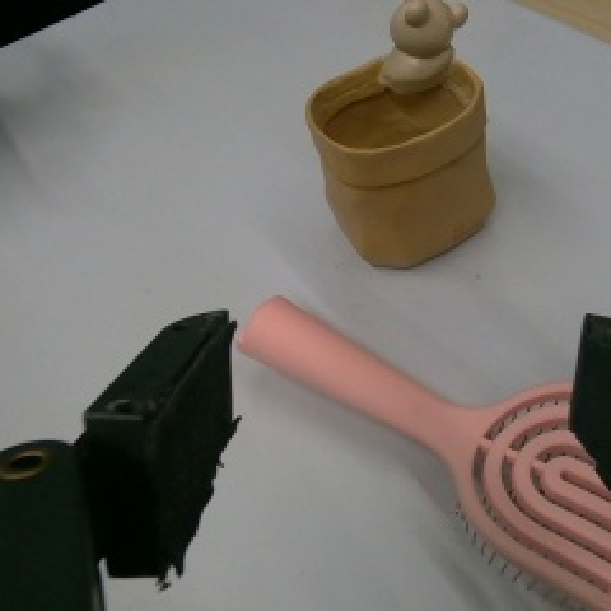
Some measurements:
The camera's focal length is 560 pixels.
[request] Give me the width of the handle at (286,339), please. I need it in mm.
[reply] 24 mm
